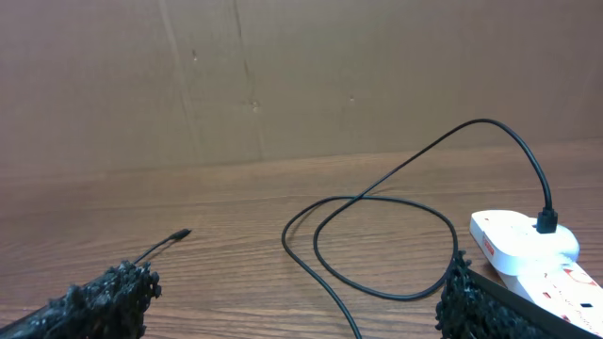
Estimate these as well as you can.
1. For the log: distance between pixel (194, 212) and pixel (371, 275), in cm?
~30.7 centimetres
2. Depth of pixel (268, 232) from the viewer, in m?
~0.430 metres
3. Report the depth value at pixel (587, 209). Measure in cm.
~38.6 centimetres
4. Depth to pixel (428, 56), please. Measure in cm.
~54.1 centimetres
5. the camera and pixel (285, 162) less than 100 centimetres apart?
yes
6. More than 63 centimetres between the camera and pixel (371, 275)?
no
